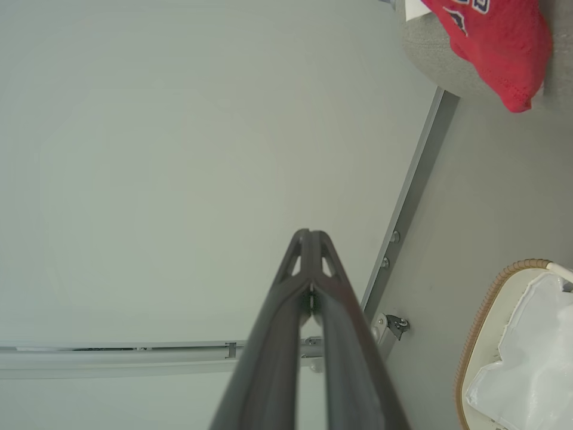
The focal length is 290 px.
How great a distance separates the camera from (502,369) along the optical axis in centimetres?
37.4

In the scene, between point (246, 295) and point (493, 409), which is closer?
point (493, 409)

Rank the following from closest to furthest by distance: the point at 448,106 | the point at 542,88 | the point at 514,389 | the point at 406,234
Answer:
the point at 542,88, the point at 514,389, the point at 448,106, the point at 406,234

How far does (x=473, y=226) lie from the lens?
1.862 ft

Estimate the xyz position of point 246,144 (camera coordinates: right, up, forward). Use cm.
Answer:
(-8.8, 15.7, 68.4)

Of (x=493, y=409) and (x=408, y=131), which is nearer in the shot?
(x=493, y=409)

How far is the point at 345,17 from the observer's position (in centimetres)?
58.4

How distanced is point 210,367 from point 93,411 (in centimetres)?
31.9

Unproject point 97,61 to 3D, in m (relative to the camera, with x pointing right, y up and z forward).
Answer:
(-0.351, 0.285, 0.579)

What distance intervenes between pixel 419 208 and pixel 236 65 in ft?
1.783

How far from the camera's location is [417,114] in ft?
2.223

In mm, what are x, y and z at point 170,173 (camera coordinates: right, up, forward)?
(-262, 93, 693)

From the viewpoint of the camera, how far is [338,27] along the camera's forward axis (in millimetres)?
591

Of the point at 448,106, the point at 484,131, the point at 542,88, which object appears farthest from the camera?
the point at 448,106

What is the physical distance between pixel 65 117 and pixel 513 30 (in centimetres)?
72.7

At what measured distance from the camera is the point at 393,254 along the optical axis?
84.5 cm

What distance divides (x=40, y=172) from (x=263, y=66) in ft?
1.709

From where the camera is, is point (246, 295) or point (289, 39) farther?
point (246, 295)

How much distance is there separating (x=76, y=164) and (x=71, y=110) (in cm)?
11.2

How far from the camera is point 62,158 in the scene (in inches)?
25.35

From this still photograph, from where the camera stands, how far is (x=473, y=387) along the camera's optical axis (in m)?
0.396

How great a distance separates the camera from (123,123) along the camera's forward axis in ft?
2.074
